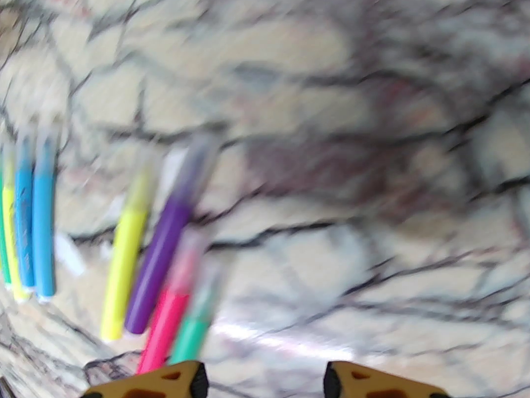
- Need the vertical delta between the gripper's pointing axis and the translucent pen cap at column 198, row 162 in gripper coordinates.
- up by 1.6cm
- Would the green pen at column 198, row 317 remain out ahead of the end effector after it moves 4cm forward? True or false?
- true
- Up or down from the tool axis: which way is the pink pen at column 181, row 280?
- down
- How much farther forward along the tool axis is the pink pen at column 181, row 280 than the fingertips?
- roughly 6.8cm
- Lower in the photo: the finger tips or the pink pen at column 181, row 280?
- the finger tips
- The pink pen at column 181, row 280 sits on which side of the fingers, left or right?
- left
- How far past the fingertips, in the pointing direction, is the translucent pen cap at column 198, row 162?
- roughly 10.2cm
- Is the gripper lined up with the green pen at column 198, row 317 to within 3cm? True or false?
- false
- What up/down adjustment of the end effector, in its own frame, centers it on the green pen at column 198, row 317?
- down by 5.9cm
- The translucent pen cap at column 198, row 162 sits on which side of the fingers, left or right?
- left
